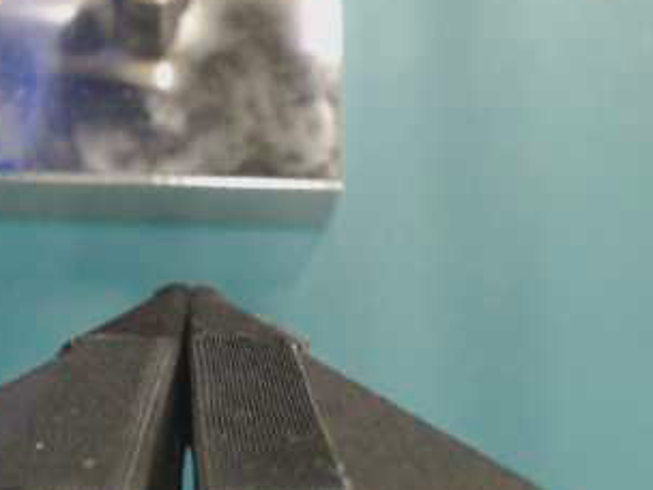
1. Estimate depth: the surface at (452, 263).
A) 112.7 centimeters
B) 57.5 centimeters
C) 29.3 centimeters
C
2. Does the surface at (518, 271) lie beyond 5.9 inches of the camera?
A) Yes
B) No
A
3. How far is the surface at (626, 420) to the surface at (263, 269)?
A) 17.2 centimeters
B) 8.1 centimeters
B
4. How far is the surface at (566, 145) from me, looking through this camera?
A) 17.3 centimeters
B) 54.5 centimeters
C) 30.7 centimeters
C
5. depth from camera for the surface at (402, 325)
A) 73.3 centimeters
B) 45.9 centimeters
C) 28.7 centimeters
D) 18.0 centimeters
C
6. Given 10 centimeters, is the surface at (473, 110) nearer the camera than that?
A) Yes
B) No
B
